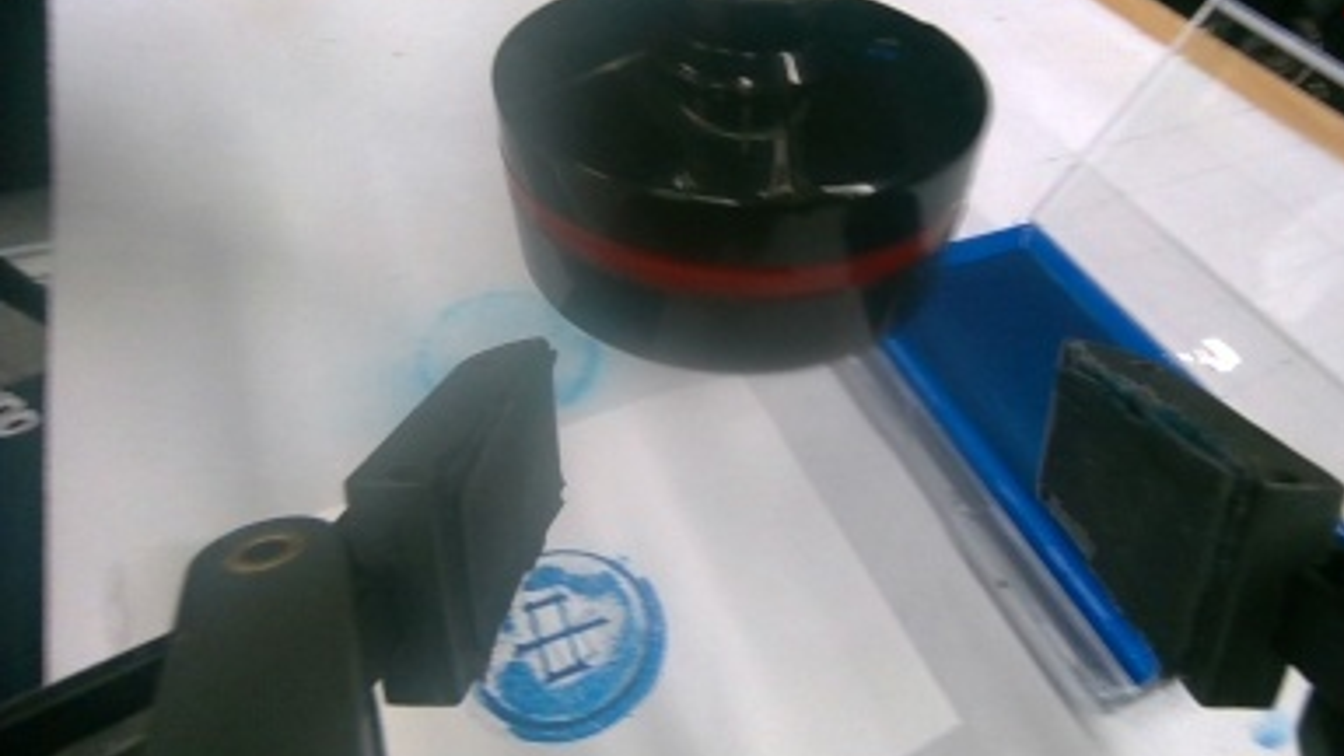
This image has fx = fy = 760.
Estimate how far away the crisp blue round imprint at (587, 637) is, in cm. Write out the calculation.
Physical size ≈ 4.0 cm
Endpoints: (541, 740), (622, 562)
Size in pixels = √((622 − 541)² + (740 − 562)²) = 196 px
Distance = focal length × physical size ÷ size in pixels = 760 × 4.0 ÷ 196 = 15.5 cm
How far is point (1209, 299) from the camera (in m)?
0.28
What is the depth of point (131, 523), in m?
0.17
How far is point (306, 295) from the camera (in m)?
0.22
